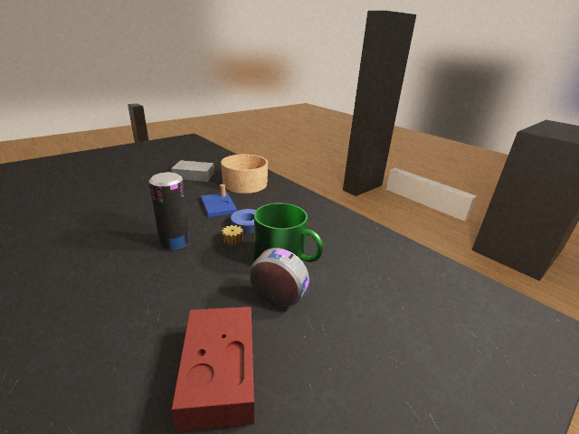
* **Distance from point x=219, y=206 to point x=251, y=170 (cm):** 12.7
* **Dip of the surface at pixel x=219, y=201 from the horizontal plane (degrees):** 3
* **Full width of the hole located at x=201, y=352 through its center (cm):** 1.0
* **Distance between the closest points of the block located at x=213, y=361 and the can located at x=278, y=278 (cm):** 4.8
